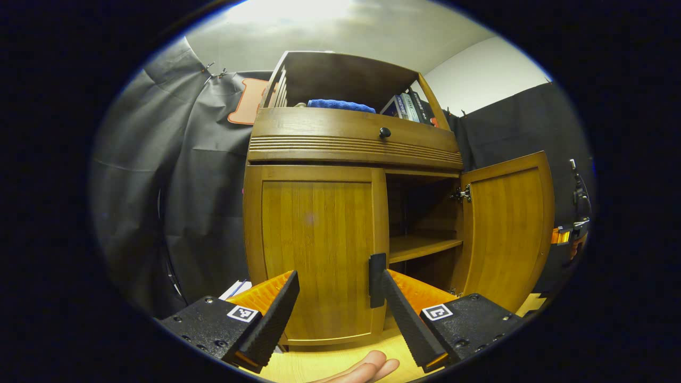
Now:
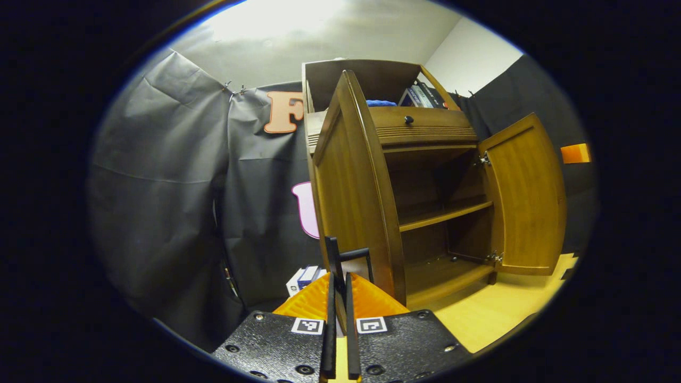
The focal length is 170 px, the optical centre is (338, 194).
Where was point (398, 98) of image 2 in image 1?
[382, 104]
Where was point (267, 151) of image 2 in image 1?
[224, 143]
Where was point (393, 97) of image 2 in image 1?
[376, 102]
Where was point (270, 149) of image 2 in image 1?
[227, 140]
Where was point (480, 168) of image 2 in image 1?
[457, 202]
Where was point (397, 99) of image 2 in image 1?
[379, 106]
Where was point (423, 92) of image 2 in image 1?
[412, 103]
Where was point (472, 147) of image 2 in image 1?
[453, 176]
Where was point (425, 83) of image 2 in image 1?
[417, 94]
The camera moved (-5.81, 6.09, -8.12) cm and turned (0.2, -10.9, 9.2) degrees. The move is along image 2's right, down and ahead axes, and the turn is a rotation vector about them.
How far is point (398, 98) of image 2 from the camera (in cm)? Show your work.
Match in image 1: (382, 104)
Lens distortion: too large to triangulate
Depth by eye ≈ 77.4 cm
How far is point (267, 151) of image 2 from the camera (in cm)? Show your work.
Match in image 1: (224, 143)
Lens distortion: too large to triangulate
Depth by eye ≈ 70.4 cm
